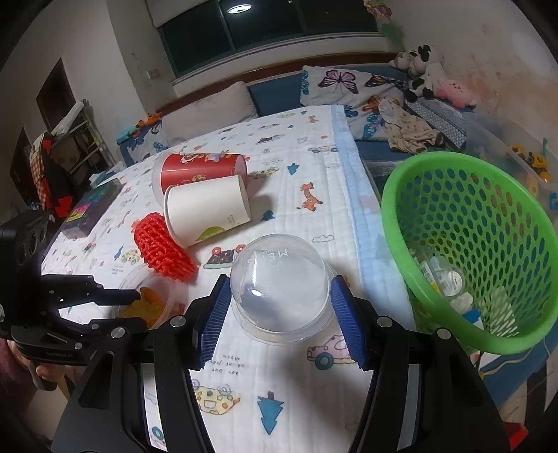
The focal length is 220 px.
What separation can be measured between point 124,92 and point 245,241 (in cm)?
189.1

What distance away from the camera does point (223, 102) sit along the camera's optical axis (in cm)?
105.5

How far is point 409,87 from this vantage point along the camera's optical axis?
877 millimetres

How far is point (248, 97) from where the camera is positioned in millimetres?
1094

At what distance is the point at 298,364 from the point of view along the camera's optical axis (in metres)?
0.125

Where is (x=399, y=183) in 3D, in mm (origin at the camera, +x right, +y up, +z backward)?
(128, 45, -203)

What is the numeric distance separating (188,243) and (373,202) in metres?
0.199

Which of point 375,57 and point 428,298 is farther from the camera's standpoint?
point 375,57

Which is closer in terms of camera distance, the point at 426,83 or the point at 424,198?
the point at 424,198

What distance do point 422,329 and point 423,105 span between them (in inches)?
46.79

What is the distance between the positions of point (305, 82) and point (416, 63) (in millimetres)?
670

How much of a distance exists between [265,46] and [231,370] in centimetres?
210.5

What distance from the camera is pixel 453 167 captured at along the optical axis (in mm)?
225

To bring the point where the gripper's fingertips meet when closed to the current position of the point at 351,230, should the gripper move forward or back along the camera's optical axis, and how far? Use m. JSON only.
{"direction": "forward", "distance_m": 0.067}

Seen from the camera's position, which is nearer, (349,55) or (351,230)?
(351,230)

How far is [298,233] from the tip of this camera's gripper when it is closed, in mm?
88

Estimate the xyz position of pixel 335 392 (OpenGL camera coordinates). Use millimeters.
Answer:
(35, -108, -104)

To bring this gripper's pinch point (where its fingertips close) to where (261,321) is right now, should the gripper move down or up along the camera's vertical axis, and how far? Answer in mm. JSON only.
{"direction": "down", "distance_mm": 22}

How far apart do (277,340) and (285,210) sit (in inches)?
6.04

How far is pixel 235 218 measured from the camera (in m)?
0.215

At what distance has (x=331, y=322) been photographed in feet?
0.465

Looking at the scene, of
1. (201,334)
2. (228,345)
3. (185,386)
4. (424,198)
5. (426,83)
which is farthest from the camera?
(426,83)

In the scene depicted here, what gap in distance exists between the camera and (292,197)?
0.838 ft

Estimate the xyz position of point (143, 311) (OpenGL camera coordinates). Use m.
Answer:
(-0.132, -0.084, -0.164)

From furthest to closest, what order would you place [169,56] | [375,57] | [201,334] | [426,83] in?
1. [169,56]
2. [375,57]
3. [426,83]
4. [201,334]

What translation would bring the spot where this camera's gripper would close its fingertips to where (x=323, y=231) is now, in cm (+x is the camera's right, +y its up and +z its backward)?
(4.0, 3.0, -7.6)

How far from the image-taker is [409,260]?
0.138m
